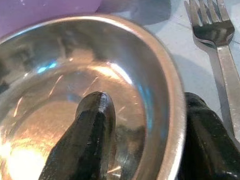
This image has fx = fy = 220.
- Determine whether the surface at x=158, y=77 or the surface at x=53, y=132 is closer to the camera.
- The surface at x=158, y=77, it seems.
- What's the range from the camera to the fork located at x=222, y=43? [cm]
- I'd estimate 12.1 centimetres.
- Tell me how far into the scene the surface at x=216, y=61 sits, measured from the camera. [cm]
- It's 12.2 centimetres away.
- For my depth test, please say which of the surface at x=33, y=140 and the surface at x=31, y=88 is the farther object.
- The surface at x=31, y=88 is the farther one.
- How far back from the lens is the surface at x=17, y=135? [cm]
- Depth: 14.4 centimetres.
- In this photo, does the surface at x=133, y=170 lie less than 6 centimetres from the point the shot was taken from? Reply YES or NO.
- NO.
